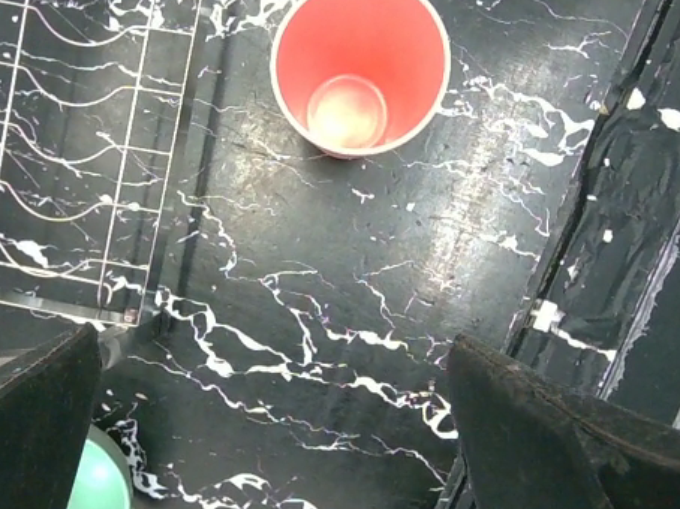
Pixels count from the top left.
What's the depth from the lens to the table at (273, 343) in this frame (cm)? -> 42.1 cm
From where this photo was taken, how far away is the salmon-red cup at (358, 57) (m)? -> 0.378 m
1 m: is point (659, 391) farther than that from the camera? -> no
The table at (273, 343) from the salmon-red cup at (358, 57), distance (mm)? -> 203 mm
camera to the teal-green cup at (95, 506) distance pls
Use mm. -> 372 mm
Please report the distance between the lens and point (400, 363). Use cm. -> 42.6 cm
